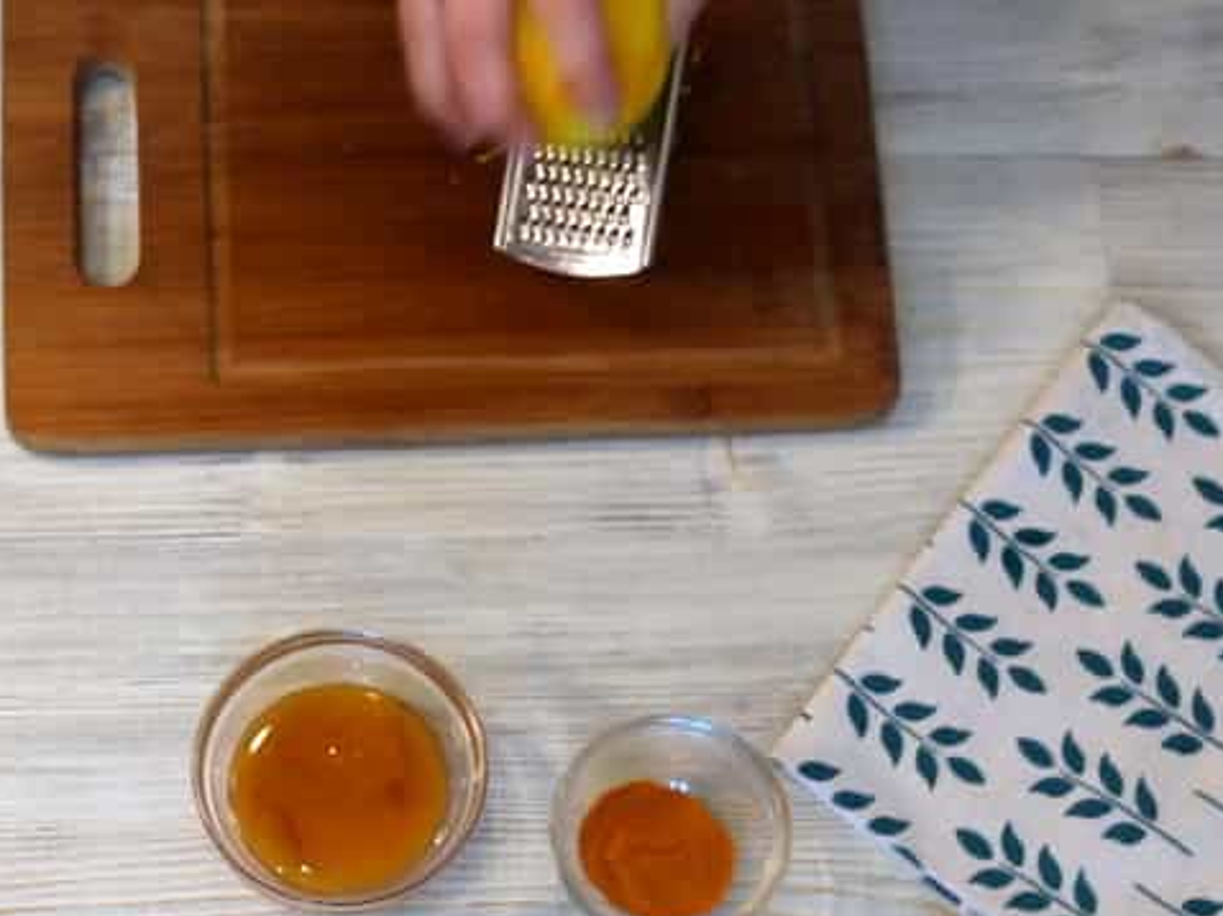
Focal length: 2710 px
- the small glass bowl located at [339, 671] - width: 3.5 inches
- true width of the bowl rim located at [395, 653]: 3.6 inches
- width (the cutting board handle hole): 0.8 inches
